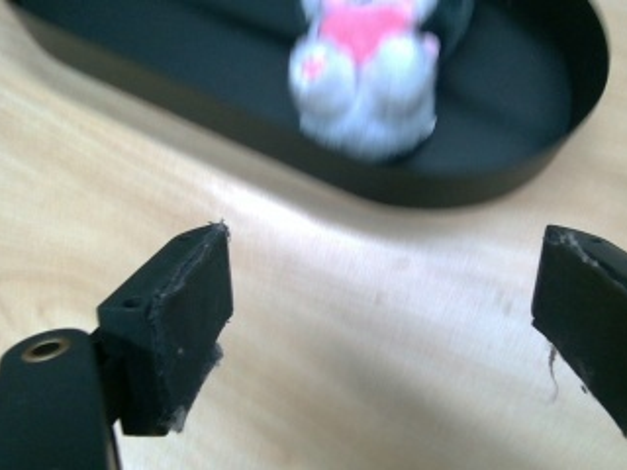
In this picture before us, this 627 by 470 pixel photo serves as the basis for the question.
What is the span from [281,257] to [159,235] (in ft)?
0.158

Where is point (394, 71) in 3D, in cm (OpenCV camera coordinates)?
(2.7, -5.3, 13.7)

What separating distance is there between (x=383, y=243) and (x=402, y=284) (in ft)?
0.059

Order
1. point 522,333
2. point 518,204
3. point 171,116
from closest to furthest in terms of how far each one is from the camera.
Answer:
point 522,333 < point 518,204 < point 171,116

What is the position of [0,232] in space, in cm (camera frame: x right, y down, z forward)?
(-12.0, -0.1, 17.4)

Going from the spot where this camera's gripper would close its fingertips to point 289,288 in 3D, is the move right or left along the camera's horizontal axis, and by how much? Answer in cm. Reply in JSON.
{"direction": "left", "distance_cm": 2.7}

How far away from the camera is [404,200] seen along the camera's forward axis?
0.164 m

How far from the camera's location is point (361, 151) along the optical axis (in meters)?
0.161

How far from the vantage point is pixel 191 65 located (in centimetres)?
20.5

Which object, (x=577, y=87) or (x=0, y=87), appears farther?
(x=0, y=87)

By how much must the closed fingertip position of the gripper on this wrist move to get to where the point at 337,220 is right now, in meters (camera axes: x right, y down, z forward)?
(-0.008, -0.012, 0.058)

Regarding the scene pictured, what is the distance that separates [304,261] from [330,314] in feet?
0.074

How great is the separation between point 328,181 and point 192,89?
62mm

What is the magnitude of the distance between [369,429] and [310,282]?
0.177ft

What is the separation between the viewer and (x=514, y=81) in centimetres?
19.5

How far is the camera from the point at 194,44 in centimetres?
21.1

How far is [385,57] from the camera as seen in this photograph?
0.137m

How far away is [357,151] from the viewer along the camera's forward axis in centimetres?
16.1

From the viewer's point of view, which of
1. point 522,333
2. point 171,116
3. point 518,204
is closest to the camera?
point 522,333

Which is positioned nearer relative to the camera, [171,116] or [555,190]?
[555,190]

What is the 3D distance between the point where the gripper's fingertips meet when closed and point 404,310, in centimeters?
4.9

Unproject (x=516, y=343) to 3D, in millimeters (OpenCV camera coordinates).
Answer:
(72, 39, 145)

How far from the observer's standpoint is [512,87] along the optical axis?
0.194 metres

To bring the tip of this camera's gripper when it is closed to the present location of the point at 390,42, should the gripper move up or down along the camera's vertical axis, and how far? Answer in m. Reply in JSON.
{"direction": "up", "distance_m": 0.070}

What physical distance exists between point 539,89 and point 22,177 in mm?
231

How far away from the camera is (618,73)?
199mm

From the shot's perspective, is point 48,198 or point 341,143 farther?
point 48,198
